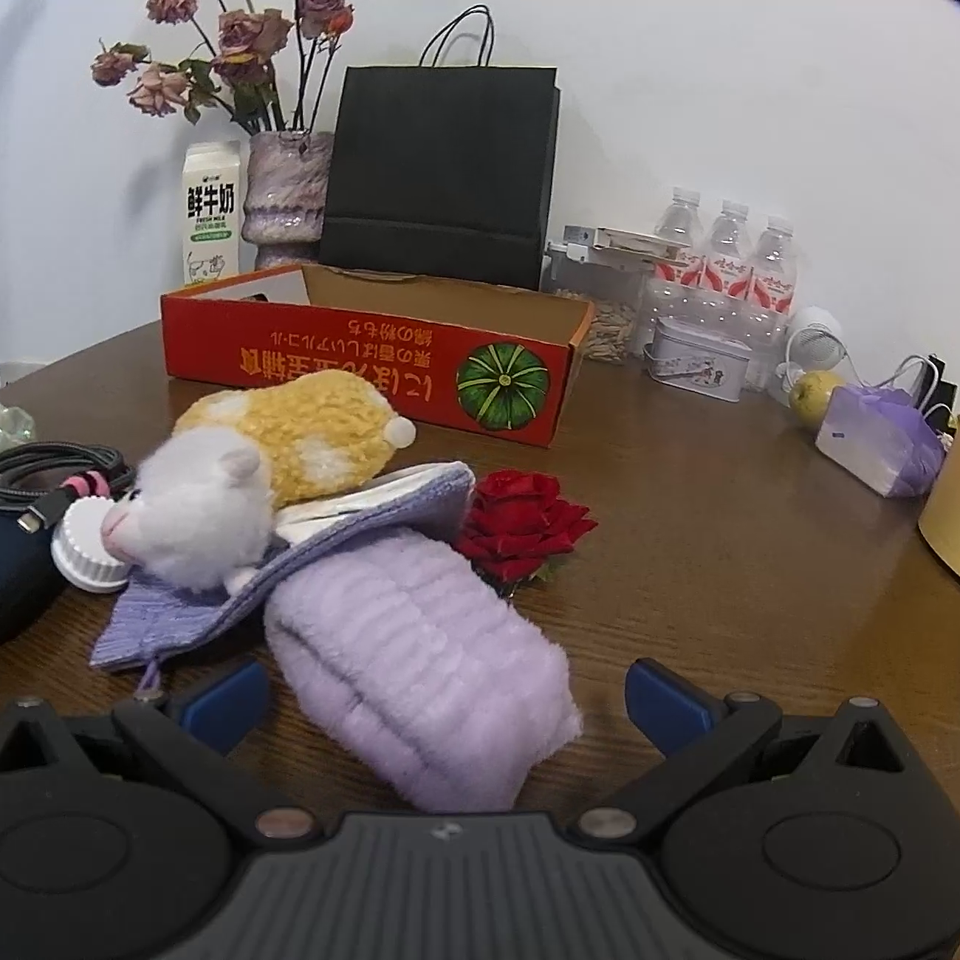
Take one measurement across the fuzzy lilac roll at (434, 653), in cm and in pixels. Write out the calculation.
True span ≈ 6.3 cm
Edge pixels: (346, 749), (493, 590)
Span in the image = √((493 - 346)² + (749 - 590)²) = 217 px
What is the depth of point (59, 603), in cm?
18.4
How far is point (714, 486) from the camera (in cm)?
33.9
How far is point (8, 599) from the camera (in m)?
0.16
